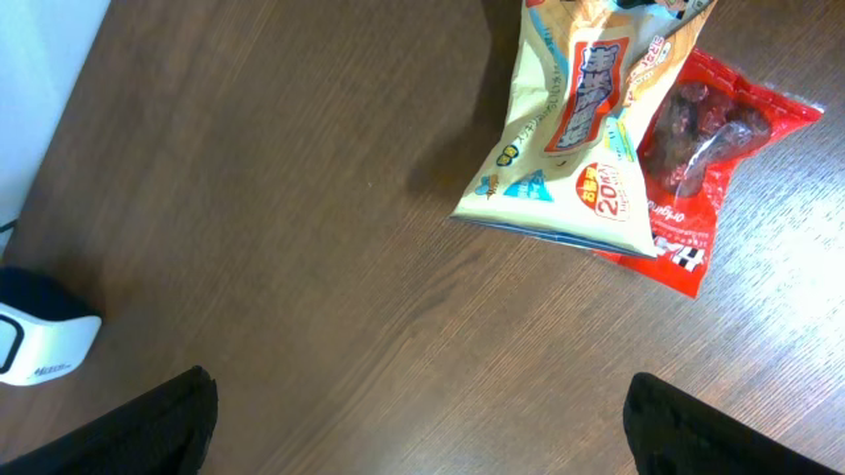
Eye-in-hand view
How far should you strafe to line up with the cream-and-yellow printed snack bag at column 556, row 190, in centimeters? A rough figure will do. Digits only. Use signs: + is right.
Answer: 9
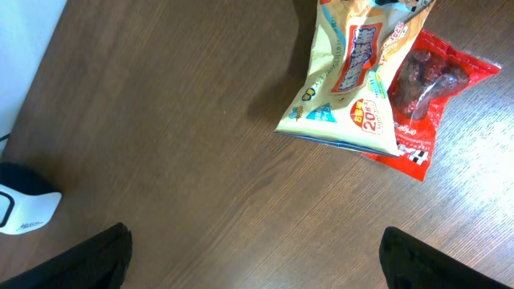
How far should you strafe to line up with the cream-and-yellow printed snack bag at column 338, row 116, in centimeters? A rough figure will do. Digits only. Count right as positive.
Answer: 9
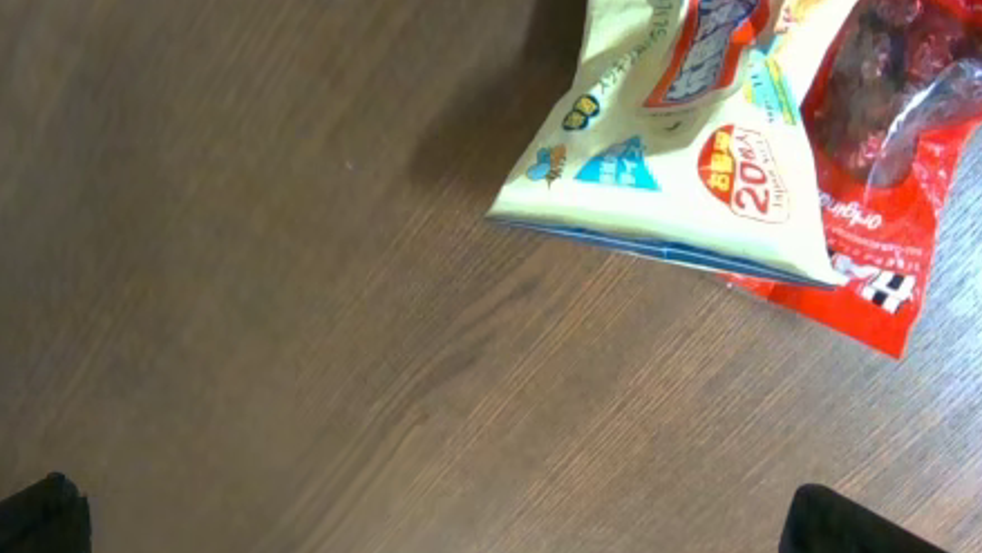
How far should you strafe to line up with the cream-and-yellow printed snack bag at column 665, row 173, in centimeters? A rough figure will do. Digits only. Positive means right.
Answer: 9
